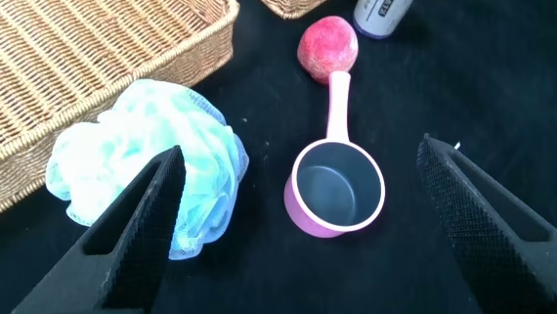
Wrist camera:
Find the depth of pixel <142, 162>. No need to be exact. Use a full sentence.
Pixel <142, 162> has a depth from the camera of 0.21 m.
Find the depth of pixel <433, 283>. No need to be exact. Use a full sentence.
Pixel <433, 283> has a depth from the camera of 0.32 m.
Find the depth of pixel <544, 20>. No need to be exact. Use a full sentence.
Pixel <544, 20> has a depth from the camera of 0.54 m.
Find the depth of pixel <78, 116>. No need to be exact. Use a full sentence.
Pixel <78, 116> has a depth from the camera of 0.25 m.
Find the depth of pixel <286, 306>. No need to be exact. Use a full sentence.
Pixel <286, 306> has a depth from the camera of 0.28 m.
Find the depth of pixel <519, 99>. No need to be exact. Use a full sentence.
Pixel <519, 99> has a depth from the camera of 0.45 m.
